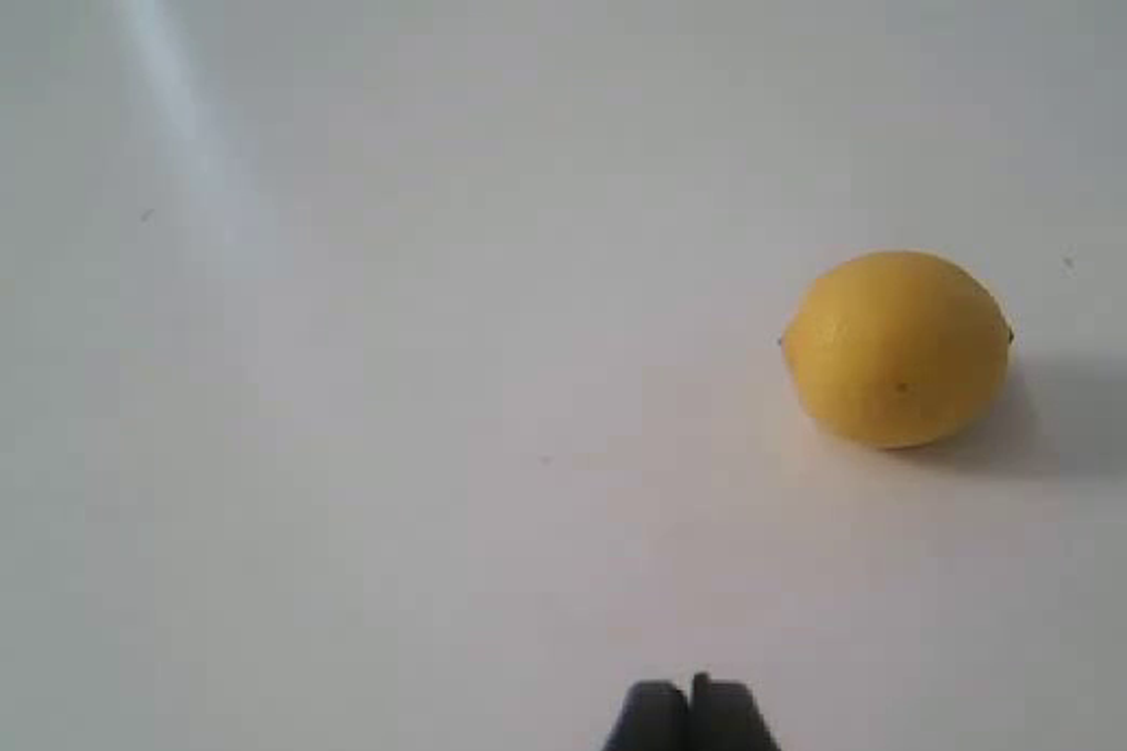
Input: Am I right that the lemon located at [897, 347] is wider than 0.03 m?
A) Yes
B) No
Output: A)
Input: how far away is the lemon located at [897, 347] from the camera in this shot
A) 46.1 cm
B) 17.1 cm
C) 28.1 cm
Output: C)
